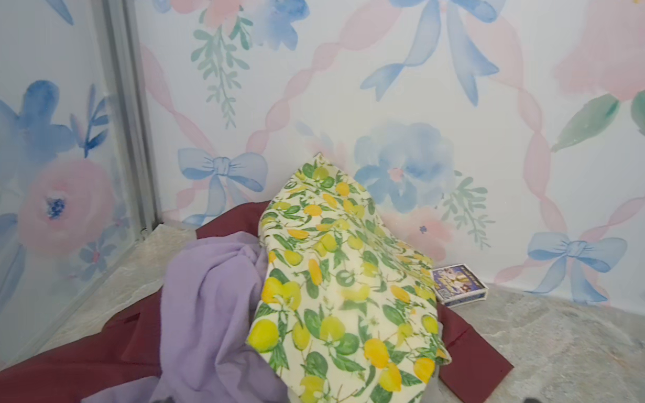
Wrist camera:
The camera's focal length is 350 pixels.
Q: Looking at this photo, what's the depth of the spot at pixel x=63, y=283? Use a full sentence.
A: From where the picture was taken, the spot at pixel x=63, y=283 is about 47.9 cm away.
Q: Which has the larger depth value, the spot at pixel x=414, y=315 or the spot at pixel x=639, y=217? Use a full sentence.
A: Between the spot at pixel x=414, y=315 and the spot at pixel x=639, y=217, the object deeper in the scene is the spot at pixel x=639, y=217.
Q: What's the range from the camera to the spot at pixel x=1, y=39? Use a full sentence.
A: The spot at pixel x=1, y=39 lies at roughly 36.2 cm from the camera.
Q: Depth to the spot at pixel x=436, y=96, please. Use a full sentence.
A: The distance between the lens and the spot at pixel x=436, y=96 is 46.7 cm.
Q: How far into the scene is the spot at pixel x=334, y=189, counting from the camera? Use a full sentence.
A: The camera is separated from the spot at pixel x=334, y=189 by 53.3 cm.
Q: Give me the range from the camera to the spot at pixel x=83, y=359. Use a full sentence.
A: From the look of it, the spot at pixel x=83, y=359 is 34.3 cm from the camera.
